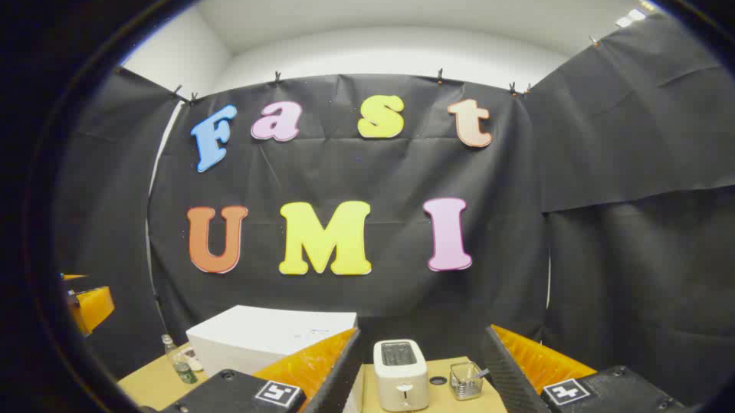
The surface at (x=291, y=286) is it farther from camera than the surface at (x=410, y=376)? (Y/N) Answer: Y
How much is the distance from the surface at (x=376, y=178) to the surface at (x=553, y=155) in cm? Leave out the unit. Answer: 72.5
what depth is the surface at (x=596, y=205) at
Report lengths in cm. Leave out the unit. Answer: 54.1
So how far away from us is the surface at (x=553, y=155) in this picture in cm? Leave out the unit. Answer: 76.1
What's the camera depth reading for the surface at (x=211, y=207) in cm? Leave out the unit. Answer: 91.8
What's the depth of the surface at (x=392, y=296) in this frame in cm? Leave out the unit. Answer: 81.0
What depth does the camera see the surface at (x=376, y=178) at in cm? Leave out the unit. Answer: 93.0
